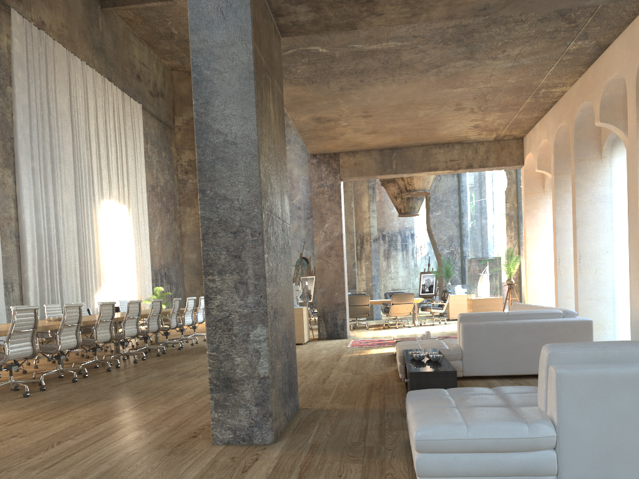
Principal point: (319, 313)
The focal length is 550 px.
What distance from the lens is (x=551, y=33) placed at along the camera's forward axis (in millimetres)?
6260

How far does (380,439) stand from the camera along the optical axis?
12.5 ft

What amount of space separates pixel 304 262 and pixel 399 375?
20.2m

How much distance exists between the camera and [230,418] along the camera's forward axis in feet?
12.6

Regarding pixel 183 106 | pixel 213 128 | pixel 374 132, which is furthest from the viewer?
pixel 183 106

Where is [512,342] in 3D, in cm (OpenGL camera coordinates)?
(205, -31, -585)

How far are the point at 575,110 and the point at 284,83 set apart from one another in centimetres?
420

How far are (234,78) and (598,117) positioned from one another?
18.0 feet

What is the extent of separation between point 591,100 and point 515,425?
6.34 metres

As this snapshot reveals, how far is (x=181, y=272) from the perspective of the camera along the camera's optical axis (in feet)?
84.4

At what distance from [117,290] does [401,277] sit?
39.6 feet

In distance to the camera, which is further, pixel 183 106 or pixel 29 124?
pixel 183 106

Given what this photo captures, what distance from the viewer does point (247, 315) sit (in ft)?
12.4

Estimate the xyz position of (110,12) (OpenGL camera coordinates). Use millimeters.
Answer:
(-7547, 10851, -19770)

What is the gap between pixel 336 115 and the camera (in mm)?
8866

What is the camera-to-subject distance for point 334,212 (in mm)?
11345

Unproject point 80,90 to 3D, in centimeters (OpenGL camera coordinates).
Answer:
(-751, 702, -1726)

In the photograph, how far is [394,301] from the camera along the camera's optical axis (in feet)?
43.8

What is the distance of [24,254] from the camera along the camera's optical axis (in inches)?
562

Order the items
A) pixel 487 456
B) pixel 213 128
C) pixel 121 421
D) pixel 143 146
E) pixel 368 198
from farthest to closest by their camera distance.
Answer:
pixel 143 146 > pixel 368 198 > pixel 121 421 > pixel 213 128 > pixel 487 456

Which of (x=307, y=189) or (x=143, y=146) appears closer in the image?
(x=143, y=146)

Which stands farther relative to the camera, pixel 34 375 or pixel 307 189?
pixel 307 189

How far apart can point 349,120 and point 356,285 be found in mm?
9487
